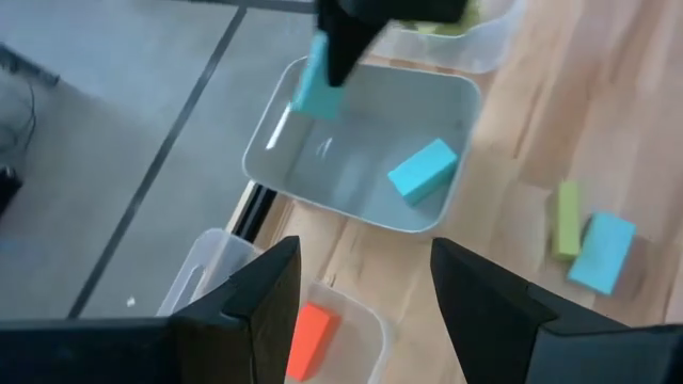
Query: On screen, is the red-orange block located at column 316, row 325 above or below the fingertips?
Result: below
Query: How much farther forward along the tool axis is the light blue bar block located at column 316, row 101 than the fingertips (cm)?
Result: 18.3
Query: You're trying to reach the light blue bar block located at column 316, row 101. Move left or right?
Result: left
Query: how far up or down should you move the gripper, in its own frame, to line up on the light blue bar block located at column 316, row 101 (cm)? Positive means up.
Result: 3.2
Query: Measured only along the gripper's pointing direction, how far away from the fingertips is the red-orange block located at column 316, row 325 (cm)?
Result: 15.1
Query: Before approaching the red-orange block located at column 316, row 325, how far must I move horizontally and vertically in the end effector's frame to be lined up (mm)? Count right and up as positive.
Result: [-35, -157]
